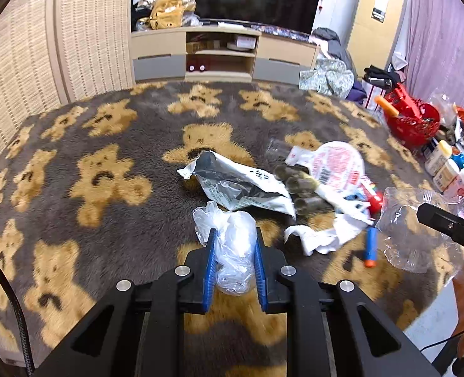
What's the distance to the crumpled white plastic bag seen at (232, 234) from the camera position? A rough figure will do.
Depth: 11 centimetres.
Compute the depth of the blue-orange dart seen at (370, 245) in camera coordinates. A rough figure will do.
Somewhere near 17 centimetres.
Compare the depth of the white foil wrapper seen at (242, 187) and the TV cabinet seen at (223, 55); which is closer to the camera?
It looks like the white foil wrapper is nearer.
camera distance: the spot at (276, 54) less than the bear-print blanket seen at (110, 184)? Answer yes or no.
no
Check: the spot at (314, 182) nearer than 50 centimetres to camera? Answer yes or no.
yes
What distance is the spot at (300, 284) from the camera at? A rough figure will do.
Somewhere near 7 centimetres.
